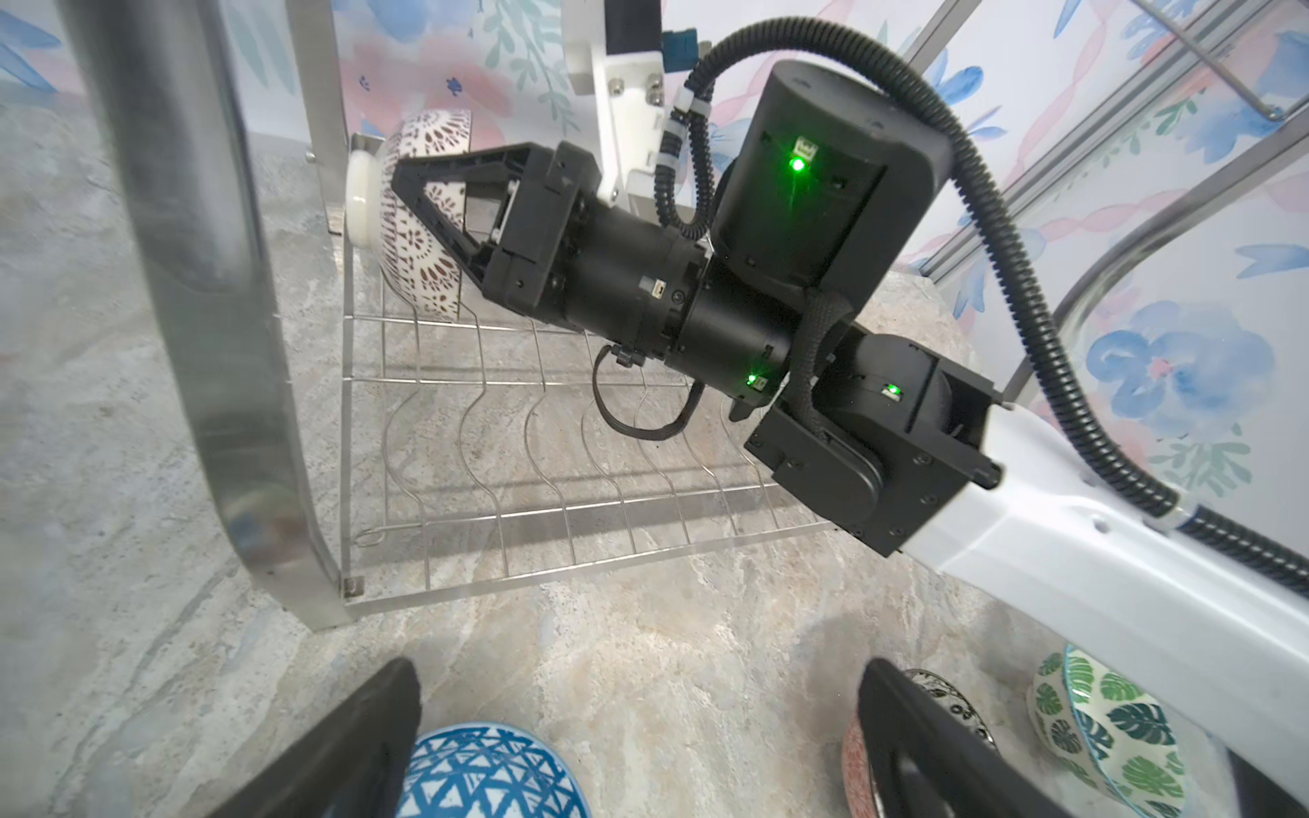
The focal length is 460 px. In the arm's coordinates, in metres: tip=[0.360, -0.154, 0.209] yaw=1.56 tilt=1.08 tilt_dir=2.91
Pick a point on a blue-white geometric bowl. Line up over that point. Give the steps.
Blue-white geometric bowl: pixel (484, 771)
Where the gripper would land: (502, 718)
Gap right in the image ≈ -0.008 m
Gap up in the image ≈ -0.021 m
Image right, in the arm's axes = (cos(yaw), sin(yaw)) = (cos(1.56), sin(1.56)) = (0.011, 1.000)
Image up, in the arm's axes = (-sin(yaw), cos(yaw)) = (-1.000, 0.011)
Move = gap right · image right + gap up · image up = -0.008 · (0.011, 1.000) + (-0.021) · (-1.000, 0.011) = (0.021, -0.008) m
Target = tip + move = (0.360, -0.154) + (0.021, -0.008) = (0.381, -0.162) m
Distance to move = √(0.021² + (-0.008)²) = 0.022 m
Lined up before moving (within 0.02 m)? 0.022 ≥ 0.02, so no
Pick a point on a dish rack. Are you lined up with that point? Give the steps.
Dish rack: pixel (498, 492)
Where the gripper would land: (502, 718)
Gap right in the image ≈ -0.022 m
Gap up in the image ≈ 0.120 m
Image right, in the arm's axes = (cos(yaw), sin(yaw)) = (cos(1.56), sin(1.56)) = (0.011, 1.000)
Image up, in the arm's axes = (-sin(yaw), cos(yaw)) = (-1.000, 0.011)
Move = gap right · image right + gap up · image up = -0.022 · (0.011, 1.000) + 0.120 · (-1.000, 0.011) = (-0.120, -0.021) m
Target = tip + move = (0.360, -0.154) + (-0.120, -0.021) = (0.240, -0.175) m
Distance to move = √((-0.120)² + (-0.021)²) = 0.122 m
Lined up (within 0.02 m)? 0.122 ≥ 0.02, so no
